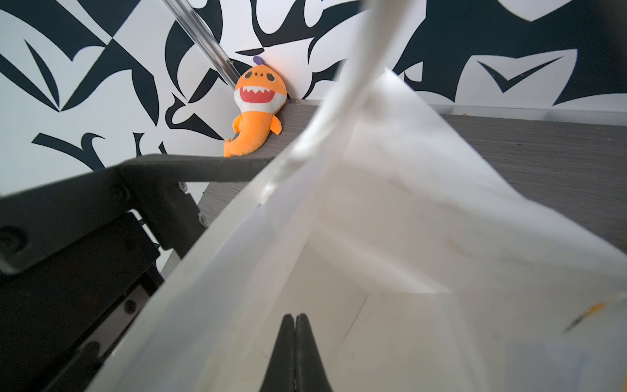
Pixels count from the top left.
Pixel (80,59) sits 401 mm from the camera.
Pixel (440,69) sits 361 mm from the camera.
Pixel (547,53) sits 283 mm from the camera.
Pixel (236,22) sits 473 mm from the camera.
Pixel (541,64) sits 296 mm from the camera.
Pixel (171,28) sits 499 mm from the camera.
